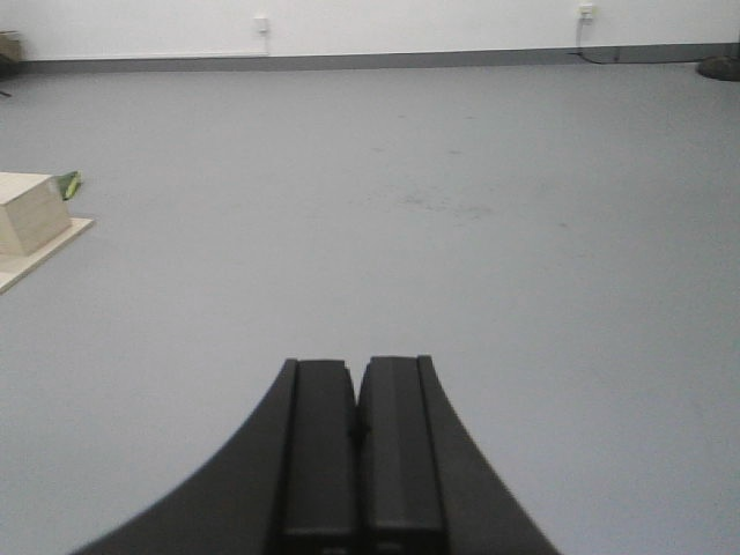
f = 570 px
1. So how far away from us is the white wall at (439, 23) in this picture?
Estimated at 358.3 centimetres.
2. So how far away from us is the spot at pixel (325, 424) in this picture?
Estimated at 12.4 centimetres.
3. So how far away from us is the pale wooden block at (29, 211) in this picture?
Estimated at 196.7 centimetres.
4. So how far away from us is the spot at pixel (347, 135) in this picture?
Estimated at 269.4 centimetres.
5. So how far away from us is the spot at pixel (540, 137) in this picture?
Estimated at 241.8 centimetres.
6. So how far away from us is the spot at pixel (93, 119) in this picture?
Estimated at 335.3 centimetres.
